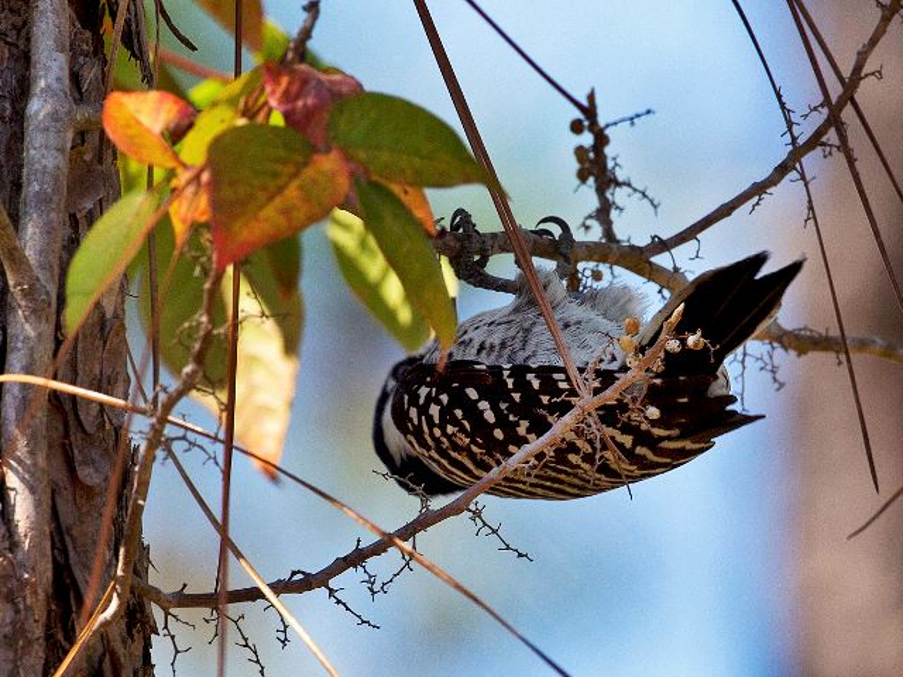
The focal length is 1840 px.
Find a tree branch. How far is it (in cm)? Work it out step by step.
Location: (426, 516)
Edge pixels: (160, 605), (680, 313)
Apparent size = √((680 - 160)² + (605 - 313)²) = 596 px
Actual size ≈ 18.5 cm
Distance from the camera = focal length × actual size / apparent size = 1840 × 18.5 / 596 = 57.1 cm
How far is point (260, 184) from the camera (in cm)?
43.7
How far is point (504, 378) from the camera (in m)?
0.811
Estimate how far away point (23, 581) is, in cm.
52.2
